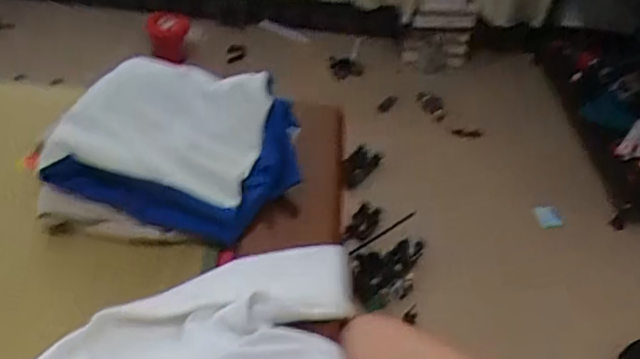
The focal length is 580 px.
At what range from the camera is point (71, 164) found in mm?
625

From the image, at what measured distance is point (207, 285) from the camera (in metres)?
0.571

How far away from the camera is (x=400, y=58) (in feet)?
6.157

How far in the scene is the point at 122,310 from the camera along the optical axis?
1.812 feet

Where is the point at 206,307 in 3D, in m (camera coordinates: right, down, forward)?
(-0.108, 0.123, 0.558)

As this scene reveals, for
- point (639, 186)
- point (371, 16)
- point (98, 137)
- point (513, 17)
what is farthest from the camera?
point (513, 17)

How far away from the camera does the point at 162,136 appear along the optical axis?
0.662m

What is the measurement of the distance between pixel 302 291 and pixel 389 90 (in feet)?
4.751

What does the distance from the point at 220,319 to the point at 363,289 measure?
2.269 ft

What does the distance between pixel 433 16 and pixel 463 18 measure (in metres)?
0.125

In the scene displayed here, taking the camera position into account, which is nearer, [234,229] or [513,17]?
[234,229]

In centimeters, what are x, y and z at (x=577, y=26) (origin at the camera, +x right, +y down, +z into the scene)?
(88.7, -53.0, 201.0)

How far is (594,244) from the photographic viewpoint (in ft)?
4.780

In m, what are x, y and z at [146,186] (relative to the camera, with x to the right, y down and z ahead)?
(-0.186, 0.007, 0.625)

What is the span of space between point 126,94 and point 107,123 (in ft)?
0.131

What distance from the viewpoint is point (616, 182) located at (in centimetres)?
146.2

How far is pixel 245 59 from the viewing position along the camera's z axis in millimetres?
1891

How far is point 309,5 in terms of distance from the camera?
6.608 ft

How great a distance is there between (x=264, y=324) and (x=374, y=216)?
847mm

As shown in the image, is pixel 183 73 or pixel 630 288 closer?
pixel 183 73

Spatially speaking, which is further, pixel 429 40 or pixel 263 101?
pixel 429 40

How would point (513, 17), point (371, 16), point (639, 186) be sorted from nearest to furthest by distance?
point (639, 186) < point (371, 16) < point (513, 17)

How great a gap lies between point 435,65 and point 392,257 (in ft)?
2.895
